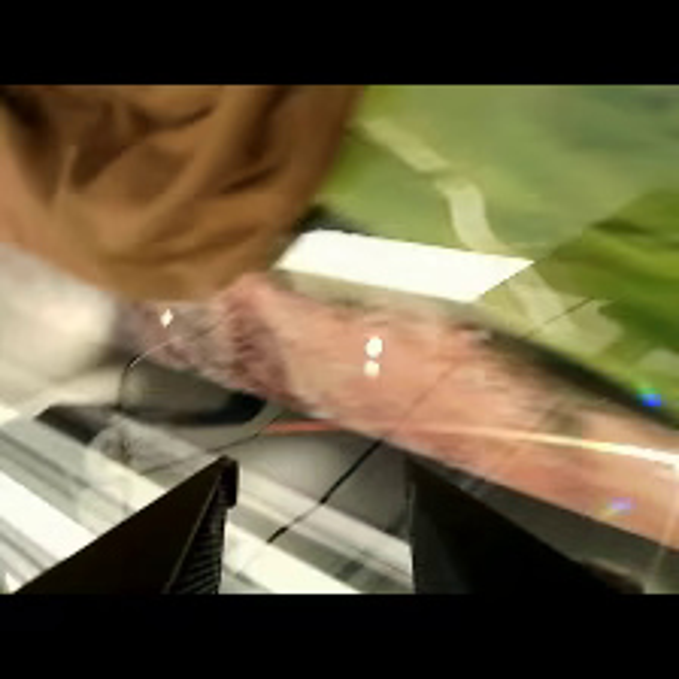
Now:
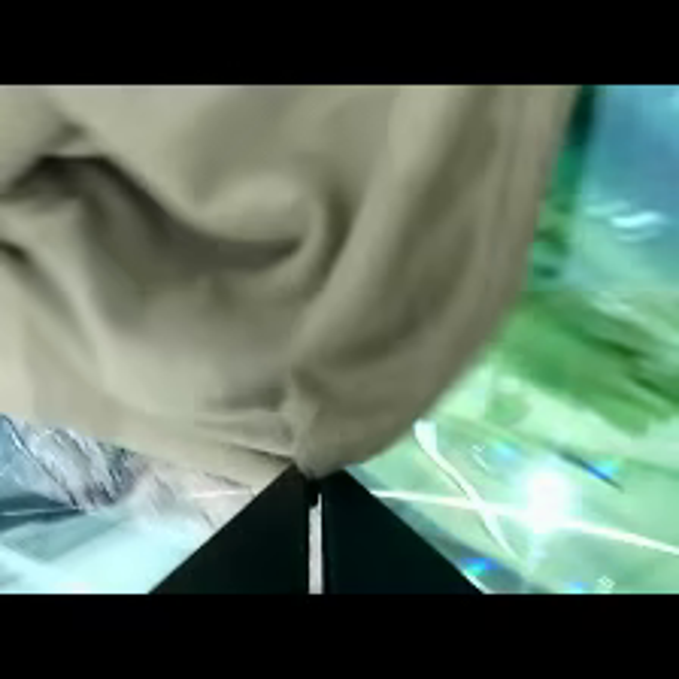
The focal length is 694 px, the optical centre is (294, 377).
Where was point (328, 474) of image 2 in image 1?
on the gripper
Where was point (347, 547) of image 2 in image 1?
on the gripper
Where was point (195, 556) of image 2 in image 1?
on the gripper
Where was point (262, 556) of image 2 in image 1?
on the gripper
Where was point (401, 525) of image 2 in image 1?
on the gripper
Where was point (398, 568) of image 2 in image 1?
on the gripper
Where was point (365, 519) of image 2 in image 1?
on the gripper
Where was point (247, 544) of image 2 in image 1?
on the gripper
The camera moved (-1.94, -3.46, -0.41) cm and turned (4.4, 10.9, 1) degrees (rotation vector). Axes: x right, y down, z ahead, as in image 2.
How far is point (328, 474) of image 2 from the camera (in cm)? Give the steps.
Match in image 1: it moves with the camera, so can't triangulate
Depth ≈ 15.1 cm
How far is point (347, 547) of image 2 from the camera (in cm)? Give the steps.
Match in image 1: it moves with the camera, so can't triangulate
Depth ≈ 11.9 cm
